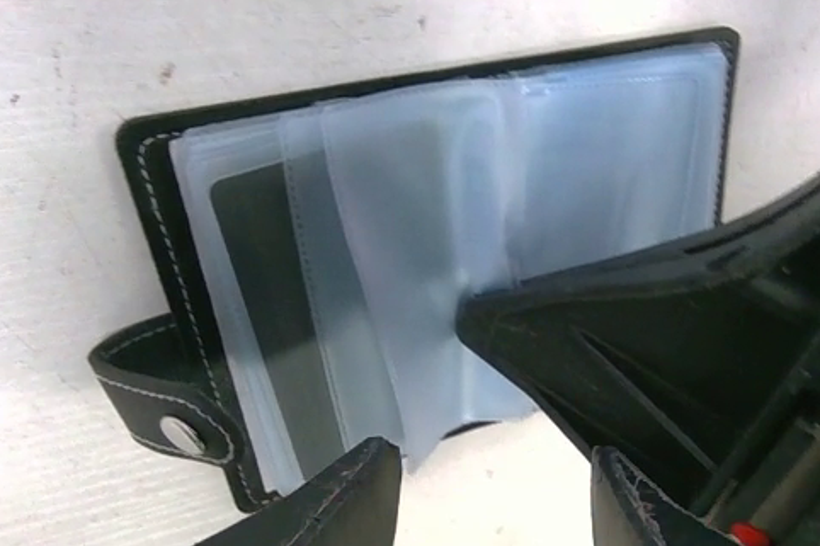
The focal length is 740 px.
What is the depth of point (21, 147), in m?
0.136
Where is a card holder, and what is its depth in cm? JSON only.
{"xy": [347, 204], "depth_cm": 16.8}
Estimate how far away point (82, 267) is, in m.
0.152
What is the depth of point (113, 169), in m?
0.146
